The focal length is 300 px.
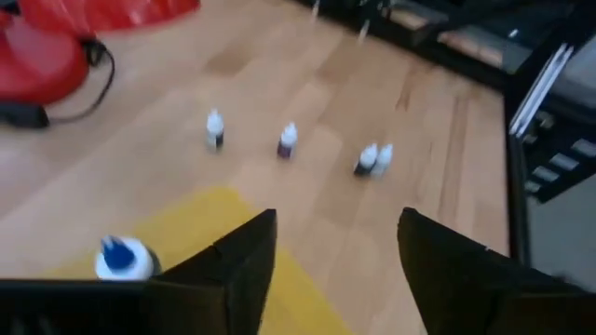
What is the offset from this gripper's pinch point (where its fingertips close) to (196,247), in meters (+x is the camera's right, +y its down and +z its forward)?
(-0.108, 0.052, 0.171)

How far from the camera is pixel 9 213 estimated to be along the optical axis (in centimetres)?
26.0

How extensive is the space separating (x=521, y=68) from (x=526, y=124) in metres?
0.122

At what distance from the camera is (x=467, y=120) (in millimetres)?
515

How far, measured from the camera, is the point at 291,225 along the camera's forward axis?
317mm

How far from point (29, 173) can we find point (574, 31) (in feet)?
2.513

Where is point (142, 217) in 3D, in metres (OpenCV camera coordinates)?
(-0.151, 0.044, 0.285)

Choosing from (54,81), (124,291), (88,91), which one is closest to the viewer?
(124,291)

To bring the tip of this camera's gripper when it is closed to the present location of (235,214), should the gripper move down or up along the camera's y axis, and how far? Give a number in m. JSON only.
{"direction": "down", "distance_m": 0.026}

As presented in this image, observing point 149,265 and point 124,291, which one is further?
point 149,265

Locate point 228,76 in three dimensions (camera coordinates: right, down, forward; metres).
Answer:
(-0.105, -0.137, 0.438)

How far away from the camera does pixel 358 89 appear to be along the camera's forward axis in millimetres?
494

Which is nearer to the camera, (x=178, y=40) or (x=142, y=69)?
(x=142, y=69)

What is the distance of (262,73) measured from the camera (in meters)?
0.460

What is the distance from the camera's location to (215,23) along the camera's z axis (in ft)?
1.688

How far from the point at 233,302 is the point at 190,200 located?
0.870 ft

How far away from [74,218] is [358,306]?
27.3 cm

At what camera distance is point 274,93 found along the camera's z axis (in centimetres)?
43.9

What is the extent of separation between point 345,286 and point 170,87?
1.074ft

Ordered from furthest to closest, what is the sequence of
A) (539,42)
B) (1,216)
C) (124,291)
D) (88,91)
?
(539,42)
(88,91)
(1,216)
(124,291)

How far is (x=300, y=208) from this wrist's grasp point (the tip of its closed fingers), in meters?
0.224

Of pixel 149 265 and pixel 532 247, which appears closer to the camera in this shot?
pixel 149 265

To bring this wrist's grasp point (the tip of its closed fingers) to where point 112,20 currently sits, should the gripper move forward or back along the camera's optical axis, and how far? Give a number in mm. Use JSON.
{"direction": "forward", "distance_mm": 81}

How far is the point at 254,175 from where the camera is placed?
0.345m

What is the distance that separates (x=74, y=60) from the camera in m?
0.354

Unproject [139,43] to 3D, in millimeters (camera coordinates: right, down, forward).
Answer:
(-237, -187, 438)

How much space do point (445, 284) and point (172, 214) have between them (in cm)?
27.9
